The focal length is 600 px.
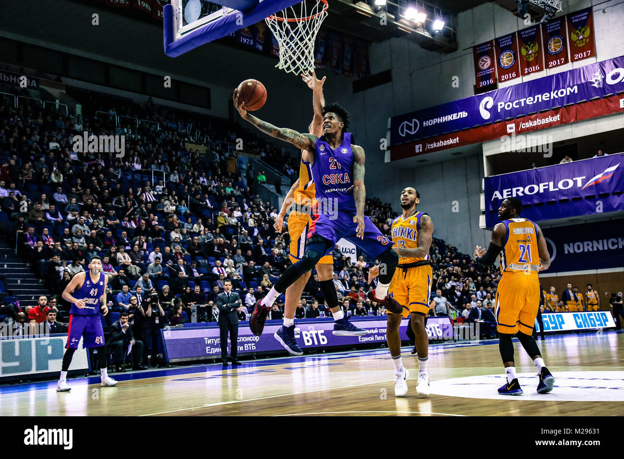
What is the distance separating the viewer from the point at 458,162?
31.0 metres

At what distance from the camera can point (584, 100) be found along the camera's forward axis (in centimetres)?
2525

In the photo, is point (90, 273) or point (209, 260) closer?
point (90, 273)

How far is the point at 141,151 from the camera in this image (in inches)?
853

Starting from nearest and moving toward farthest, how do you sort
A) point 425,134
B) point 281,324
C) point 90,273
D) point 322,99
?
point 322,99, point 90,273, point 281,324, point 425,134

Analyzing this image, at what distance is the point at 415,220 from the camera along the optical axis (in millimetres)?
6797

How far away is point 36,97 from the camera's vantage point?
23297 mm

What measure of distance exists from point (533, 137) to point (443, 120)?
14.3 feet

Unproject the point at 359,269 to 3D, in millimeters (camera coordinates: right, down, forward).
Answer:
(1632, 1353, 20609)

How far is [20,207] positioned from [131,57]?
1474cm

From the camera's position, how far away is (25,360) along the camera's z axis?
10.9 metres

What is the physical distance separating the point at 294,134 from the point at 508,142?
23615mm

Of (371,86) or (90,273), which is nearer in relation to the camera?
(90,273)

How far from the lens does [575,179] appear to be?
82.7 feet

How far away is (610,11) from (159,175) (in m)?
19.7

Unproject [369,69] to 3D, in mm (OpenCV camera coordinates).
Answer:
(3050, -8415, 31797)

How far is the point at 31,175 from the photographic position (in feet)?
55.3

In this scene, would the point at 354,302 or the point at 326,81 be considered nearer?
the point at 354,302

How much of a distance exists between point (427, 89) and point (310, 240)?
27306mm

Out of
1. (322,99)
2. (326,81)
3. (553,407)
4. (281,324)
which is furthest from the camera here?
(326,81)

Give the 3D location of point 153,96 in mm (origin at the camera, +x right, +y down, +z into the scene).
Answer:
(-7700, -6461, 29359)

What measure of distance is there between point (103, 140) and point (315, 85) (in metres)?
16.8
